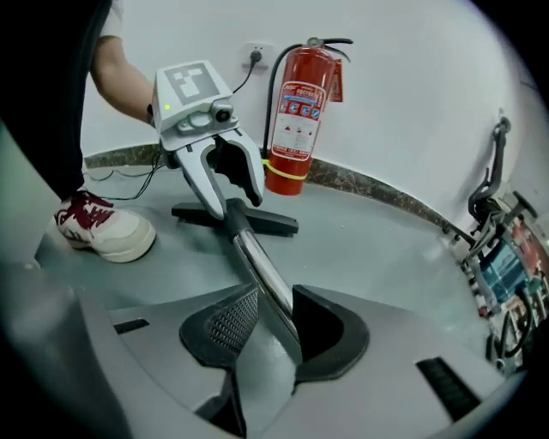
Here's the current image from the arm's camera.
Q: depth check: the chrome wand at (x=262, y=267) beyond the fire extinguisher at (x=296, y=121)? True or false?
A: False.
